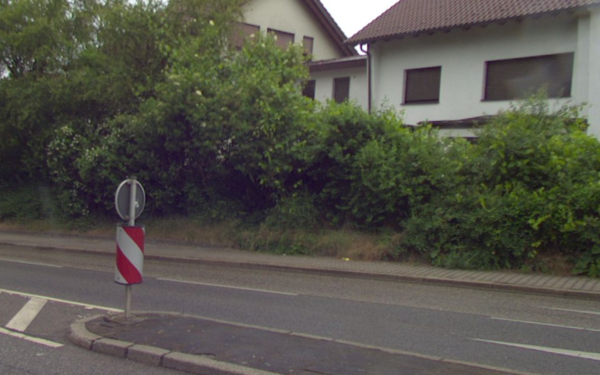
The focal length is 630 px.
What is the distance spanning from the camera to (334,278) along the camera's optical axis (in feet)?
42.5

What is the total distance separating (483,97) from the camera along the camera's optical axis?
23677mm

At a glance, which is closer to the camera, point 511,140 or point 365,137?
point 511,140

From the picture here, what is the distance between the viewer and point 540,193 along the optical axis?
13335 millimetres

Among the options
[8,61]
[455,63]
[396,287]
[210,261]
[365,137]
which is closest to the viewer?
[396,287]

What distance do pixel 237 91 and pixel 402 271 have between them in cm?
764

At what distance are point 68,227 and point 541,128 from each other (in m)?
14.4

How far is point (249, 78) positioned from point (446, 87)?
10256 mm

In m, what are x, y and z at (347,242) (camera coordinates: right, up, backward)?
(1.06, -1.25, -15.38)

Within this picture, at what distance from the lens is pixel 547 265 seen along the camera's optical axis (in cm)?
1318

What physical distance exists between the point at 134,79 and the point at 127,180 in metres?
3.07

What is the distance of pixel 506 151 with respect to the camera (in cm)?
1394

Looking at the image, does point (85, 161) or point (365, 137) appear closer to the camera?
point (365, 137)

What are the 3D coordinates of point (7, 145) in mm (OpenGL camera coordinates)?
(-11881, 1677, -24110)

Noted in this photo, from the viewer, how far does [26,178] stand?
2355 centimetres

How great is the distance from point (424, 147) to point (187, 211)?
285 inches

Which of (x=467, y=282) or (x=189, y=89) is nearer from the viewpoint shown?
(x=467, y=282)

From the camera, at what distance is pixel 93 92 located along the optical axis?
1907 cm

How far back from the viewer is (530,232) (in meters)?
13.5

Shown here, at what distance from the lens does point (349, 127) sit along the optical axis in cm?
1622

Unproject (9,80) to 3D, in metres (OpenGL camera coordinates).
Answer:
(-10.69, 3.87, -21.86)

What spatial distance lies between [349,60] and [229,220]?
14383 millimetres

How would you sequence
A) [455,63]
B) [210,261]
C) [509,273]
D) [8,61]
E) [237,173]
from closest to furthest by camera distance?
[509,273], [210,261], [237,173], [8,61], [455,63]
